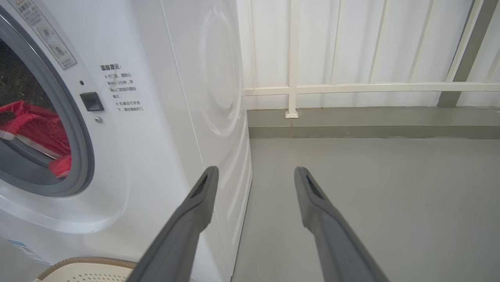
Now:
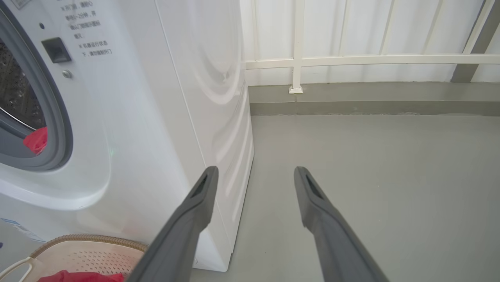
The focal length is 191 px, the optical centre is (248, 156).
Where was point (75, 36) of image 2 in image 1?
[114, 96]
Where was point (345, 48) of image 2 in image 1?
[336, 77]
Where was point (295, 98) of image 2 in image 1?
[290, 123]
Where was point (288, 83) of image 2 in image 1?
[284, 107]
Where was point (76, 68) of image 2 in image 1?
[108, 116]
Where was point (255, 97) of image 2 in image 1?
[253, 121]
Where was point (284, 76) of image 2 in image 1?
[280, 101]
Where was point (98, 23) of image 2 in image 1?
[134, 89]
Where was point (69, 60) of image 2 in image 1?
[102, 109]
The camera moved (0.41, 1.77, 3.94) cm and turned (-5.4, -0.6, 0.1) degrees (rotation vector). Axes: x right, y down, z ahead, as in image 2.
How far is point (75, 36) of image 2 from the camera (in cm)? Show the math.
Same point in image 1: (114, 96)
Lens distortion: too large to triangulate
Estimated depth ≈ 14.6 cm
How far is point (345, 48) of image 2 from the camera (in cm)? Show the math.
Same point in image 1: (336, 77)
Lens distortion: small
Without the rotation = (336, 77) rotated by (5.4, 0.6, -0.1) degrees = (342, 54)
Shift in y = 54 − 48 = 6 px, too small to triangulate
Estimated depth ≈ 102.9 cm
